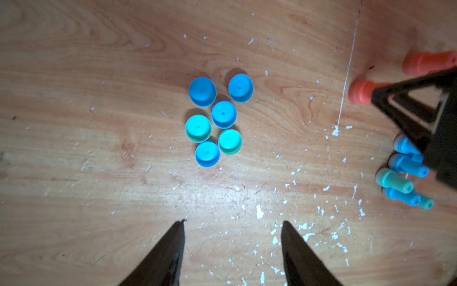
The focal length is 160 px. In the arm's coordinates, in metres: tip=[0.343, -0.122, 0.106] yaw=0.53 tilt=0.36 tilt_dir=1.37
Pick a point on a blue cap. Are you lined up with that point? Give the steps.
Blue cap: pixel (202, 89)
Going straight down, the gripper lands at: (211, 169)
Gap right in the picture ≈ -0.009 m
Gap up in the picture ≈ 0.080 m
Picture right, in the arm's axes = (cos(yaw), sin(yaw)) = (cos(0.53), sin(0.53)) = (0.863, 0.506)
Picture up, in the arm's axes = (-sin(yaw), cos(yaw)) = (-0.506, 0.863)
Move = gap right * picture right + gap up * picture up = -0.009 * (0.863, 0.506) + 0.080 * (-0.506, 0.863) = (-0.048, 0.064) m
Target = tip + move = (0.343, -0.122) + (-0.048, 0.064) = (0.295, -0.058) m
Length of the move = sqrt((-0.048)^2 + 0.064^2) = 0.080 m
Lined up (within 0.02 m)? 0.080 >= 0.02, so no
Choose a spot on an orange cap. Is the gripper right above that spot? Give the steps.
Orange cap: pixel (362, 87)
Going straight down, the gripper lands at: (211, 169)
Gap right in the picture ≈ 0.178 m
Gap up in the picture ≈ 0.085 m
Picture right, in the arm's axes = (cos(yaw), sin(yaw)) = (cos(0.53), sin(0.53)) = (0.863, 0.506)
Picture up, in the arm's axes = (-sin(yaw), cos(yaw)) = (-0.506, 0.863)
Move = gap right * picture right + gap up * picture up = 0.178 * (0.863, 0.506) + 0.085 * (-0.506, 0.863) = (0.111, 0.163) m
Target = tip + move = (0.343, -0.122) + (0.111, 0.163) = (0.454, 0.041) m
Length of the move = sqrt(0.111^2 + 0.163^2) = 0.197 m
Lined up (within 0.02 m)? 0.197 >= 0.02, so no
